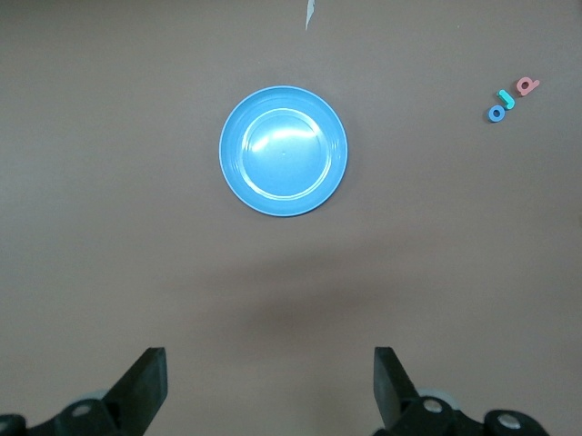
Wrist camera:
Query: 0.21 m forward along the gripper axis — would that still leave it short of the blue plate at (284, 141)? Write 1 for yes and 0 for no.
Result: 1
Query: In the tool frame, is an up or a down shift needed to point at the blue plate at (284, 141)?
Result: up
